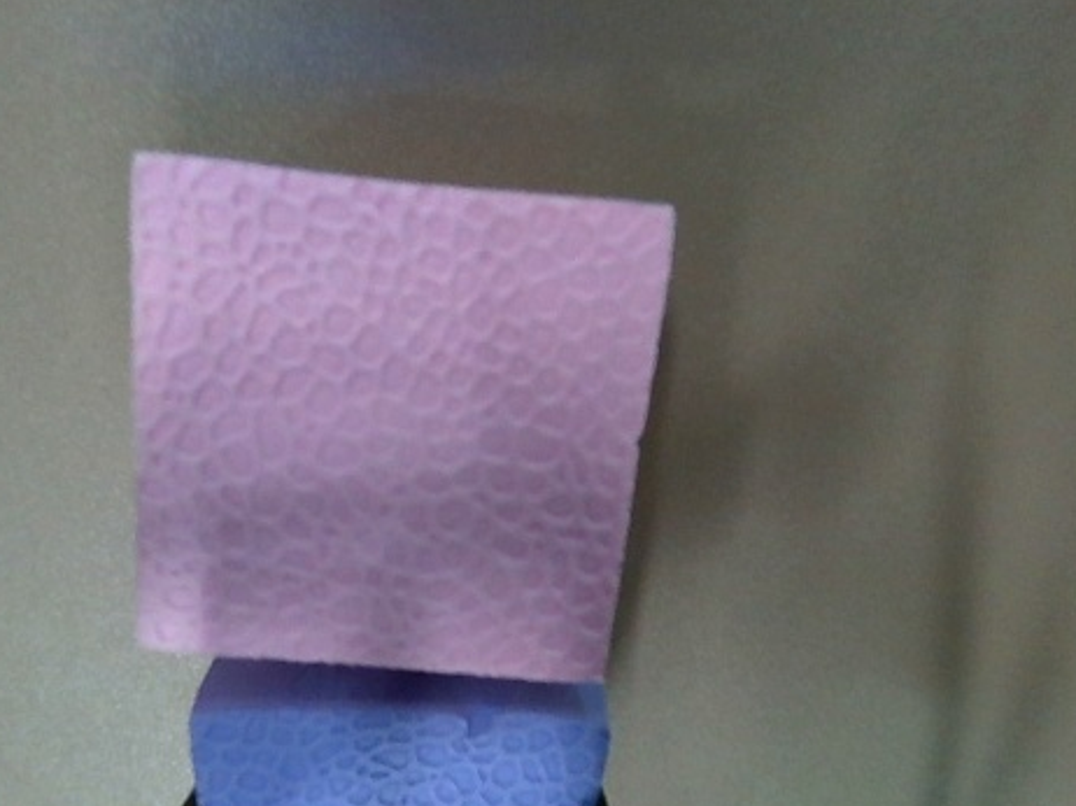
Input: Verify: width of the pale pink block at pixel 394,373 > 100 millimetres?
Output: no
